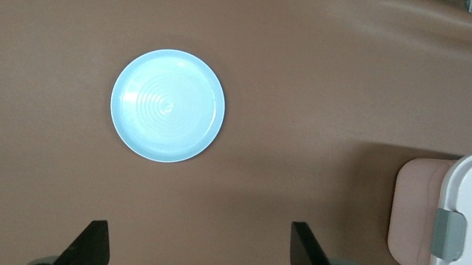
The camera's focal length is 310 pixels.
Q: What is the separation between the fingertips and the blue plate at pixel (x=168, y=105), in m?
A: 0.374 m
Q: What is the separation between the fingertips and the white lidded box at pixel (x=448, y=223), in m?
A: 0.405 m
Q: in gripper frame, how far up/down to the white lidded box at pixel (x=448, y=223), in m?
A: down: 0.093 m
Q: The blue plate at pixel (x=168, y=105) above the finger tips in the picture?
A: yes
